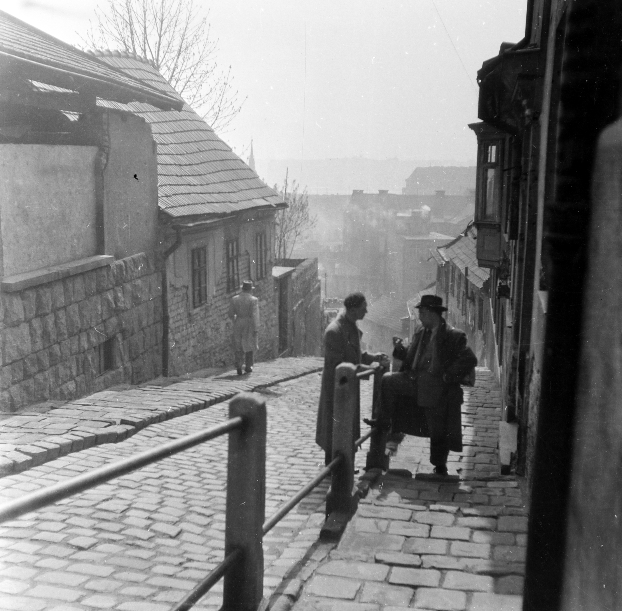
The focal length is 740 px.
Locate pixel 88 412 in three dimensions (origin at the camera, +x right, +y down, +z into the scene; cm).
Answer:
(-251, 121, 841)

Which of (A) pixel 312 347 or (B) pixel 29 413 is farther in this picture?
(A) pixel 312 347

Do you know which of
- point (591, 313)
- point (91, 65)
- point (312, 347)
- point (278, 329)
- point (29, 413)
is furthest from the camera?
point (312, 347)

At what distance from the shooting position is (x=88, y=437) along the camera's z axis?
24.2ft

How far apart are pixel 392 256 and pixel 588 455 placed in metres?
61.2

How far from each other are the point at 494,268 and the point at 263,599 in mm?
11979

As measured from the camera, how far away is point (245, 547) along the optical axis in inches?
130

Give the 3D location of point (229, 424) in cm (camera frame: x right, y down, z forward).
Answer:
(-34, 49, 308)

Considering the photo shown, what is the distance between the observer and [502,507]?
211 inches

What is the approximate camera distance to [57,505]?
5469 millimetres

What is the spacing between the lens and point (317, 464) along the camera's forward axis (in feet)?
25.8

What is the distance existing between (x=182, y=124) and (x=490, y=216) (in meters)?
8.55

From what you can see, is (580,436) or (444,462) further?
(444,462)

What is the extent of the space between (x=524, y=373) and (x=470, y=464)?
1105 millimetres

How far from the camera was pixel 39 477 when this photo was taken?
20.4ft

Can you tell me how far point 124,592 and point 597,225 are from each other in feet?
9.69

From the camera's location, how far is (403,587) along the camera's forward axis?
3.87 metres

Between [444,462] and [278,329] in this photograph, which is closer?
[444,462]

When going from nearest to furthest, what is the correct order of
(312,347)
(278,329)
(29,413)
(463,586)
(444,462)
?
(463,586) → (444,462) → (29,413) → (278,329) → (312,347)

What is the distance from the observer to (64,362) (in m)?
9.94

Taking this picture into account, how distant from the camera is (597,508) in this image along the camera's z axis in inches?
108

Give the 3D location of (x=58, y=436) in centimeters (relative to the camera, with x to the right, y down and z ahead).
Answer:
(-246, 127, 725)

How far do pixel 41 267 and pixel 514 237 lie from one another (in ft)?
19.6
